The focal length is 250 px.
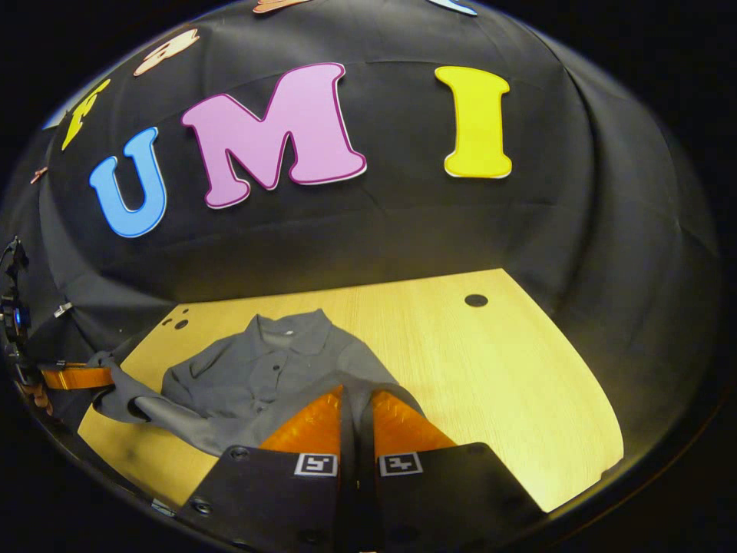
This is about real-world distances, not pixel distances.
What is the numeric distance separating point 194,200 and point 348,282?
0.471 m

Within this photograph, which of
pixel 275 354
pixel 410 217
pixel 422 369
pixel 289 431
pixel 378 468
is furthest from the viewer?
pixel 410 217

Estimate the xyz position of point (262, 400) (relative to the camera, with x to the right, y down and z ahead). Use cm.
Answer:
(-17.8, 24.1, 34.4)

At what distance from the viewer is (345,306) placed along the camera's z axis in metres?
0.612

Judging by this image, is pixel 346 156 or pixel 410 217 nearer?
pixel 346 156

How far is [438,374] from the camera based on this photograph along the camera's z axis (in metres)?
0.370

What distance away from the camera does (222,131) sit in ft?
1.174

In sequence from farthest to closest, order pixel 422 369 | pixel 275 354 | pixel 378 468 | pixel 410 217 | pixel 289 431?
1. pixel 410 217
2. pixel 275 354
3. pixel 422 369
4. pixel 289 431
5. pixel 378 468

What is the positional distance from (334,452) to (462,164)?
0.554 meters

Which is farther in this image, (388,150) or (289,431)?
(388,150)

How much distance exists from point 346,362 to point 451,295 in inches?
12.78

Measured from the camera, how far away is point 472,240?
588 mm

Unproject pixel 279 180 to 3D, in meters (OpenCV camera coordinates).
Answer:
(-0.178, -0.226, 0.448)

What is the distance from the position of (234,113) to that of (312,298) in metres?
0.568

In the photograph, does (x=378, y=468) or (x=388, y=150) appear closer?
(x=378, y=468)

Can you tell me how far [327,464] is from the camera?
0.196 ft

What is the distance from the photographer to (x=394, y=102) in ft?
1.208

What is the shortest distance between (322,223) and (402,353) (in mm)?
354

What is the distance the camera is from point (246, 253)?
575mm

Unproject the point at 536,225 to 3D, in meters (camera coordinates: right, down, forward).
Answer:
(0.462, -0.160, 0.551)

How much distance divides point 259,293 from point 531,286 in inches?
32.69

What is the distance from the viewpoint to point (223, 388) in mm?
376

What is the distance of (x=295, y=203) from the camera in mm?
493
